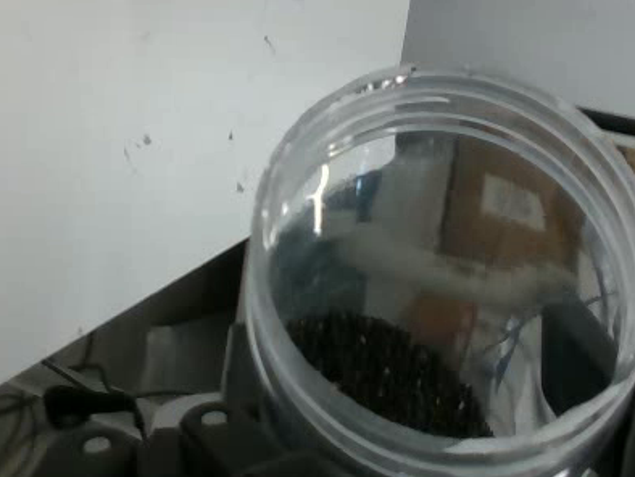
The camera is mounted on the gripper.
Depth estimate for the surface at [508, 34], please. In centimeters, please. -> 118.6 centimeters
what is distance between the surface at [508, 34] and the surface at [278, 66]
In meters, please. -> 0.577 meters
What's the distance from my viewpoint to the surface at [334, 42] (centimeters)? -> 75.7 centimeters
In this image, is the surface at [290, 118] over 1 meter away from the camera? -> no
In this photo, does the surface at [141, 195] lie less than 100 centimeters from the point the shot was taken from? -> yes
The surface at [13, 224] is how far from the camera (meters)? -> 0.471 meters
